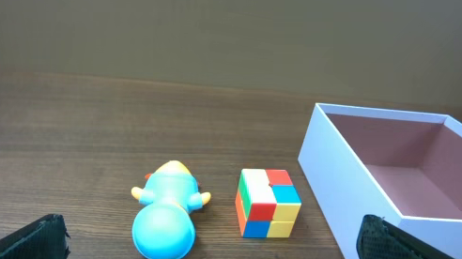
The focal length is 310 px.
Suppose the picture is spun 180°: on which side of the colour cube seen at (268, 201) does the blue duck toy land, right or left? right
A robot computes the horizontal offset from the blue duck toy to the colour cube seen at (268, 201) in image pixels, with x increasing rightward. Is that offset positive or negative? positive
